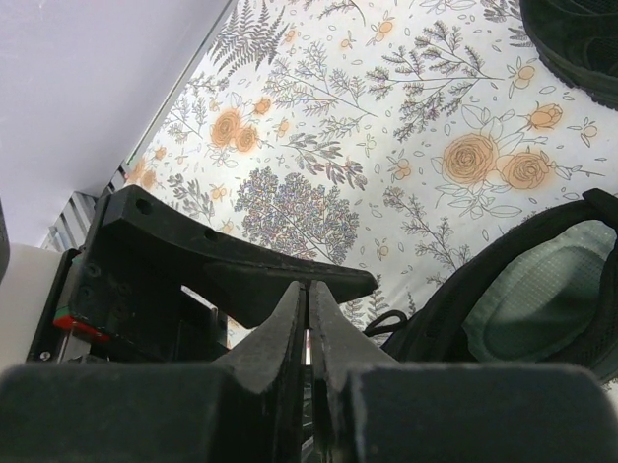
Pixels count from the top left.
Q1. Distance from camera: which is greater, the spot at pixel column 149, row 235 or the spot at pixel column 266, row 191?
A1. The spot at pixel column 266, row 191

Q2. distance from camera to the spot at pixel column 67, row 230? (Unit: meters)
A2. 0.647 m

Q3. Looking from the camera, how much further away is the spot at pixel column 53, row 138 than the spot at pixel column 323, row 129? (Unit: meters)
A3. 0.196 m

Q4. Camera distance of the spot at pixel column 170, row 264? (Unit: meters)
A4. 0.179 m

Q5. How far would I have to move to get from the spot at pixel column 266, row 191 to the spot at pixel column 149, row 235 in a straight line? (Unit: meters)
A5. 0.261 m

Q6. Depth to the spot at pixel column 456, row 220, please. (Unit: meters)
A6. 0.308 m

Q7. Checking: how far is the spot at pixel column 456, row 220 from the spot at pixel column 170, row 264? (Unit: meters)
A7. 0.211 m

